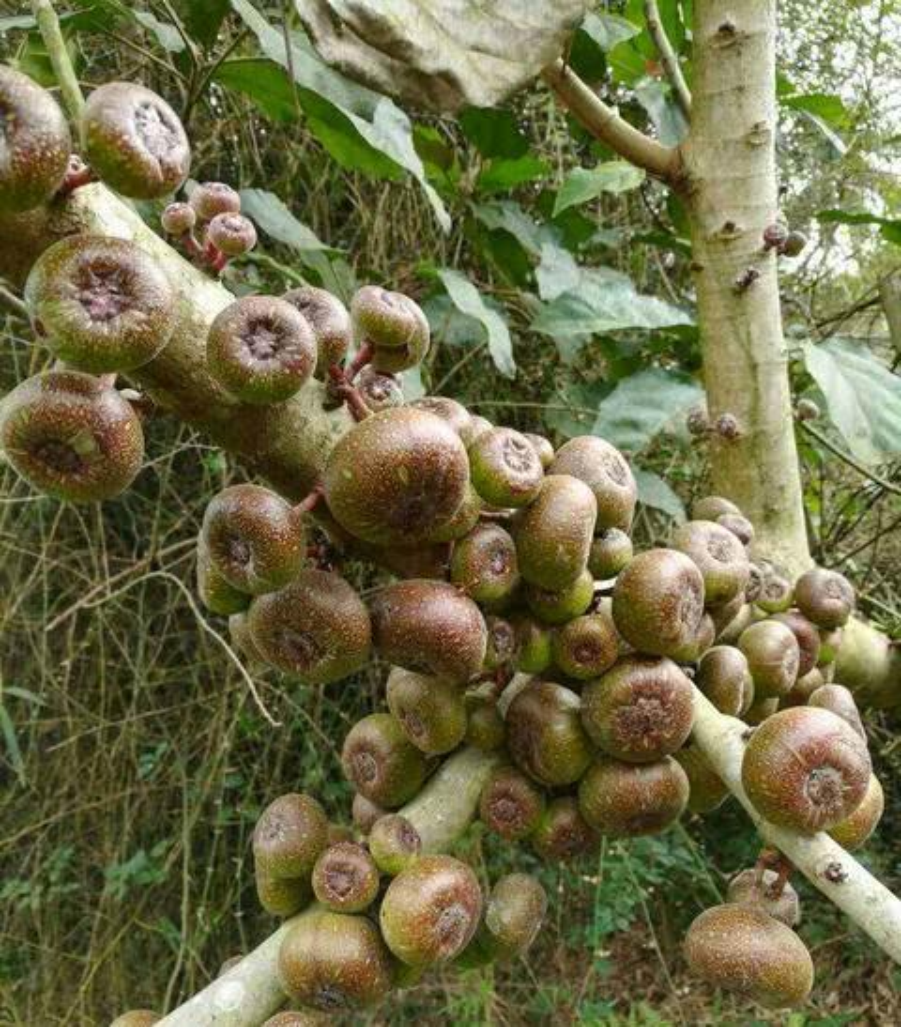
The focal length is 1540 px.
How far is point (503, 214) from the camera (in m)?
0.95
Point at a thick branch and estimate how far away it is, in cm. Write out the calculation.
Pixel: (610, 124)
Edges: (545, 70), (674, 177)
Size in the image = √((674 - 545)² + (177 - 70)²) = 168 px
True size ≈ 8.5 cm
Distance = focal length × true size / size in the image = 1540 × 8.5 / 168 = 77.9 cm
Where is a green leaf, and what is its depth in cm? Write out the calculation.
Pixel: (644, 406)
Edges: (595, 434), (693, 380)
Size in the image = √((693 - 595)² + (434 - 380)²) = 112 px
True size ≈ 6.0 cm
Distance = focal length × true size / size in the image = 1540 × 6.0 / 112 = 82.5 cm
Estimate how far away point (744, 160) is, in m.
0.74
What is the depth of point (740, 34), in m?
0.72
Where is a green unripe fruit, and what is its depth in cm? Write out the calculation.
Pixel: (102, 303)
Edges: (34, 265), (167, 340)
Size in the image = √((167 - 34)² + (340 - 265)²) = 153 px
True size ≈ 4.6 cm
Distance = focal length × true size / size in the image = 1540 × 4.6 / 153 = 46.3 cm
